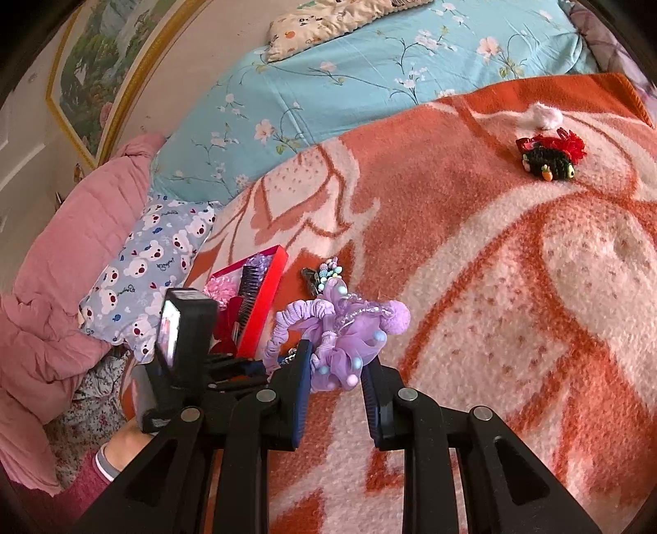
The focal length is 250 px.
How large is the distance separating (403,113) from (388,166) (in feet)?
0.484

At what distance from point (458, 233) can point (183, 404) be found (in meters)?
0.293

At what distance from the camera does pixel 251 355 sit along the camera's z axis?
1.034 feet

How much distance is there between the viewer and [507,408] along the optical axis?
0.354 feet

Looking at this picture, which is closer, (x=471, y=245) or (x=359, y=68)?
(x=471, y=245)

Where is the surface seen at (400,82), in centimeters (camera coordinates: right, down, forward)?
(14.2, -42.5, 40.2)

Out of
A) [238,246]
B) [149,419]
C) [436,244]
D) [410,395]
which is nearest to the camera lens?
[410,395]

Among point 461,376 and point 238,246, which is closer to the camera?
point 461,376

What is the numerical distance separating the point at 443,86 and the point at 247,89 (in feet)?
1.474

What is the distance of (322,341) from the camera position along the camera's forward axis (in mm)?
115

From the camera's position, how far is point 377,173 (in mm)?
422

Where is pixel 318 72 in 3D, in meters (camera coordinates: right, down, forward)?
(-0.033, -0.460, 0.416)

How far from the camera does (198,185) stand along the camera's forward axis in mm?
703

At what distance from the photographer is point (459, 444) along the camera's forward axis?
6.1 cm

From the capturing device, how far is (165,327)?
16.6cm

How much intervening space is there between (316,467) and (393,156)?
0.470m

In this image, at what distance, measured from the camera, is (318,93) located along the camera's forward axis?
0.451 m

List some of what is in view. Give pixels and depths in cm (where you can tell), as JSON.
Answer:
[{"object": "bear-print pillow", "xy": [152, 279], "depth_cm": 56.5}, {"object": "white pompom", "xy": [544, 115]}, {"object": "box", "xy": [263, 300], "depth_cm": 35.4}, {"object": "black-and-red hair ornament", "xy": [550, 158]}]
